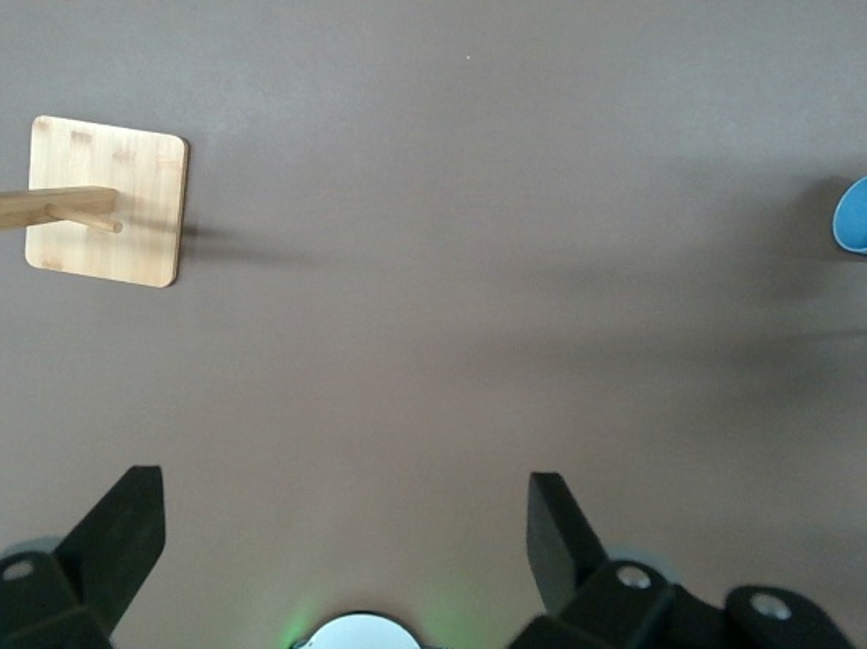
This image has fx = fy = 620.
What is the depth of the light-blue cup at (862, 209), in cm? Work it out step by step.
Real size ≈ 7.2 cm
Endpoints: (862, 179), (862, 253)
Size in pixels = 253 − 179 = 74 px
Depth = focal length × real size / size in pixels = 620 × 7.2 / 74 = 60.3 cm
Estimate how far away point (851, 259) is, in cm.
63.8
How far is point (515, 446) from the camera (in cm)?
67.9
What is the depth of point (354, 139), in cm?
63.5
